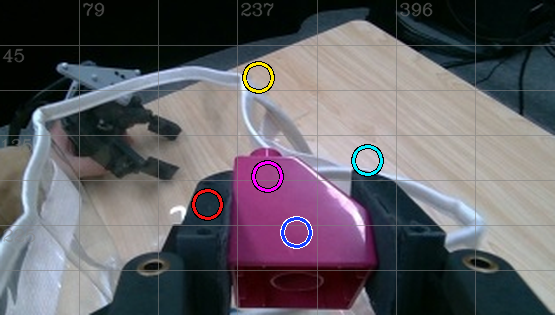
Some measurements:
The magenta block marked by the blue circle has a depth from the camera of 9.0 centimeters.
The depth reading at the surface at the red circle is 8.5 centimeters.
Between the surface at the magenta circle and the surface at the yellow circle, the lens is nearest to the surface at the magenta circle.
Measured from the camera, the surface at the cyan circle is 46.3 centimeters away.
